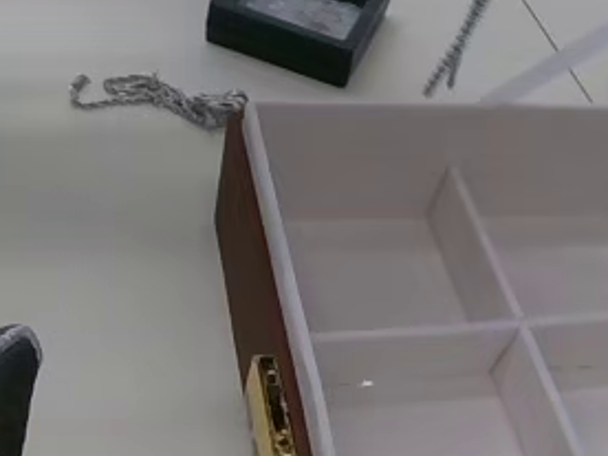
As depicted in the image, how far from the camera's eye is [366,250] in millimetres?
318

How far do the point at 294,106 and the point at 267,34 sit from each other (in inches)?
4.14

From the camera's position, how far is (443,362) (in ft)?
0.919

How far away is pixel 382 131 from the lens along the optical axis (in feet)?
1.015

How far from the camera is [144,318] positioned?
0.941 feet

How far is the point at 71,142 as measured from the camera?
0.341m

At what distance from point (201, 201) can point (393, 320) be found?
8.7 cm

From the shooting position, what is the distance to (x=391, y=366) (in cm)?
27.7

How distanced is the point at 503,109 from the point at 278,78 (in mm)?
117

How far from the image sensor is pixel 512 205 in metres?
0.337

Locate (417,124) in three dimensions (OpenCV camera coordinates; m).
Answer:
(0.040, -0.036, 0.311)

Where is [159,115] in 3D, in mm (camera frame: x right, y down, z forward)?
(-60, -46, 362)

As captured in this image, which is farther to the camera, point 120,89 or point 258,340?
point 120,89

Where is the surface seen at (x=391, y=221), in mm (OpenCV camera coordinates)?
(32, -2, 329)

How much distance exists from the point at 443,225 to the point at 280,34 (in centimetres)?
12.4

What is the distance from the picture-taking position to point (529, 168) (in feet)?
1.084

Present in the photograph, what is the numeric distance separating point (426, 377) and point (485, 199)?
8.3cm

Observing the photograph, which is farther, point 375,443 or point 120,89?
point 120,89

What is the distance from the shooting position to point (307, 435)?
21.3 cm

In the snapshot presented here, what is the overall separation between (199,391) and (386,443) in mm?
61
